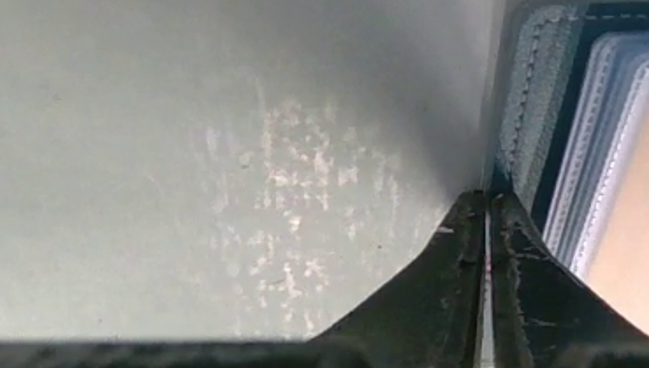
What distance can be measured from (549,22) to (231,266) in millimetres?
77

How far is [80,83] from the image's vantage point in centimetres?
12.0

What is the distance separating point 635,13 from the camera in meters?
0.117

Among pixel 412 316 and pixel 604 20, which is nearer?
pixel 412 316

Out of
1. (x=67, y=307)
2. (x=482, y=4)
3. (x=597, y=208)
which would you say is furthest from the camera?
(x=67, y=307)

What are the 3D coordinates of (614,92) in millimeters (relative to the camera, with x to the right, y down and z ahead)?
(48, -15, 119)

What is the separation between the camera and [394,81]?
4.94 inches

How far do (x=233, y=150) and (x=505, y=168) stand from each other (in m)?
0.049

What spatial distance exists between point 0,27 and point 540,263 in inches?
3.15

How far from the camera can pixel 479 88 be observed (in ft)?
0.419

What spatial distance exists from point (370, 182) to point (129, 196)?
41mm

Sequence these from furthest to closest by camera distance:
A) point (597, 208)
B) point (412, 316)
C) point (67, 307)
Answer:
point (67, 307), point (597, 208), point (412, 316)

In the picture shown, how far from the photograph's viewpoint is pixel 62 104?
0.123 m

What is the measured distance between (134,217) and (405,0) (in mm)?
62

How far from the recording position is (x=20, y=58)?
11.6cm

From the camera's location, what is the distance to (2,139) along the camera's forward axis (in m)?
0.127

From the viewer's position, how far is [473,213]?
13.0cm

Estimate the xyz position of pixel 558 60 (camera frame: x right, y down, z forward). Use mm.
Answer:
(39, -21, 123)

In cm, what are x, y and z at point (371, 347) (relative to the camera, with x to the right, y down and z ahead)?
(0.5, 1.6, 7.9)

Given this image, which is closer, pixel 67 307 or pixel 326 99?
pixel 326 99

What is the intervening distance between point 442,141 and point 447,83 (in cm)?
1.4

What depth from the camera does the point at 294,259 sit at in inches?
6.15

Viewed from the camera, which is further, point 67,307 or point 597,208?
point 67,307
